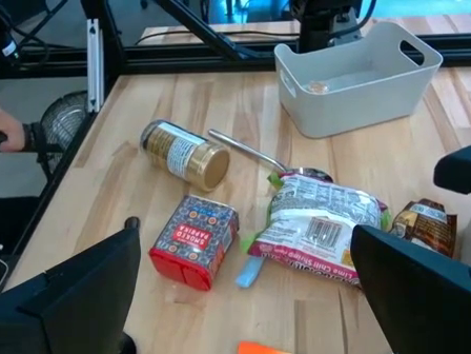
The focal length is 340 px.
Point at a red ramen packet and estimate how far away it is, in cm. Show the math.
Pixel: (319, 209)
Opposite edges: (306, 269), (331, 184)
Size in pixels = √((331 − 306)² + (269 − 184)²) = 89 px
Physical size ≈ 9.3 cm
Distance = focal length × physical size ÷ size in pixels = 340 × 9.3 ÷ 89 = 35.5 cm
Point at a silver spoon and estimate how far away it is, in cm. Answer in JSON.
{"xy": [256, 353], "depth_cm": 30.7}
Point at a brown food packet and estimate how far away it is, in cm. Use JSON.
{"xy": [424, 225], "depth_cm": 34.5}
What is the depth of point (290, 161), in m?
0.457
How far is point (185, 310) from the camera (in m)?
0.342
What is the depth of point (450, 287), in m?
0.071
